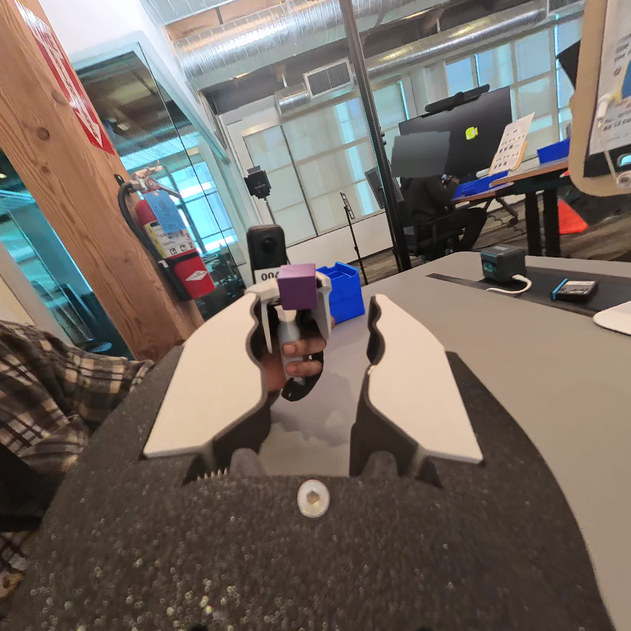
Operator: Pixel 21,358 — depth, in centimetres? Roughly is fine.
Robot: 31 cm
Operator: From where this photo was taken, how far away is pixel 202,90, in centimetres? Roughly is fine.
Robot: 362 cm
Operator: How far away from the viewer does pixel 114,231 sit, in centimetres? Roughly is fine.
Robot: 69 cm
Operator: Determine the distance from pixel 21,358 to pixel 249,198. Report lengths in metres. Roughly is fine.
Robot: 4.82 m
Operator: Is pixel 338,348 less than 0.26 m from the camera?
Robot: Nope
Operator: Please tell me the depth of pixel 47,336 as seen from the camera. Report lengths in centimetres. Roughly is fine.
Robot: 36 cm
